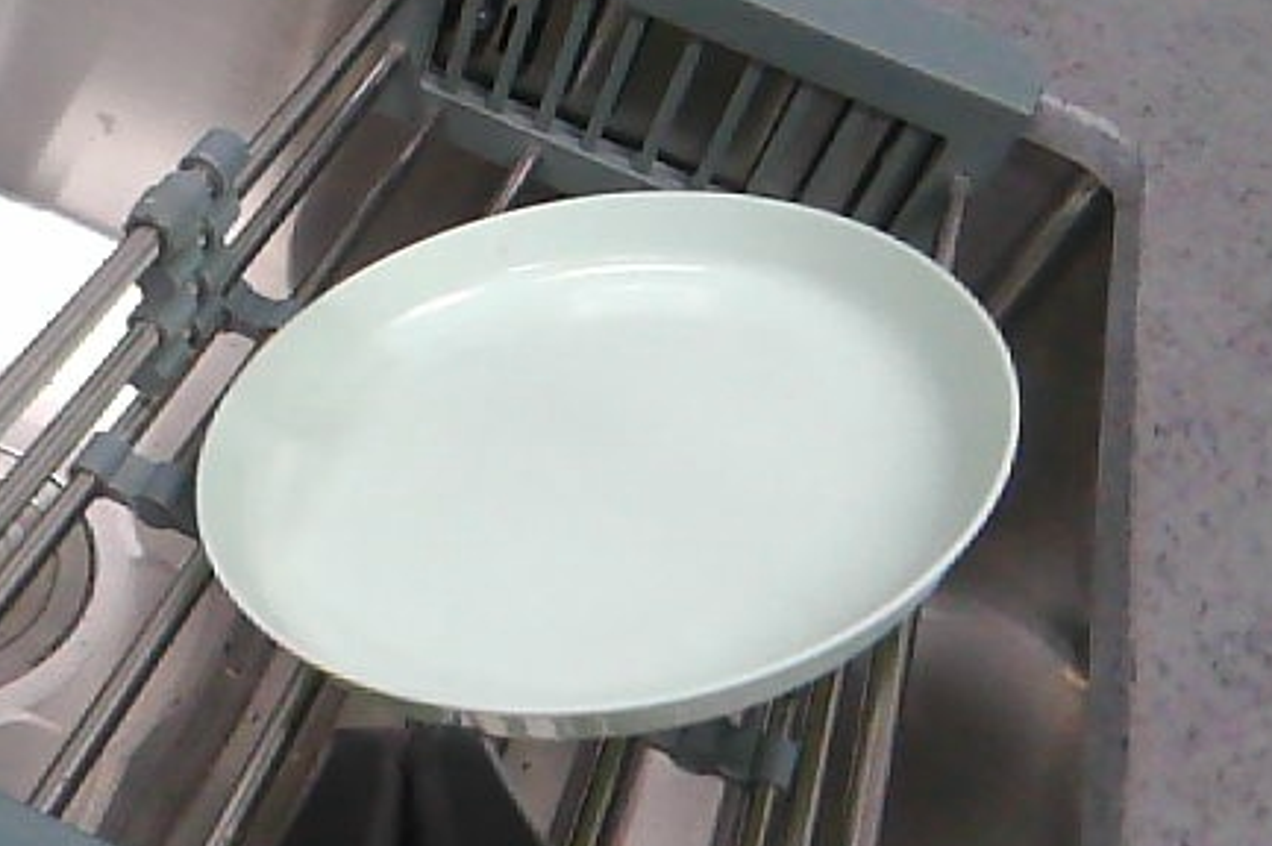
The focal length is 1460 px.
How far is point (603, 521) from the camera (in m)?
0.338
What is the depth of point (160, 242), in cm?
33.5
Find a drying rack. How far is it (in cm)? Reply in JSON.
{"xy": [580, 33], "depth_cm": 45.4}
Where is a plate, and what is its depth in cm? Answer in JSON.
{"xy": [612, 459], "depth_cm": 35.4}
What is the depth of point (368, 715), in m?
0.338
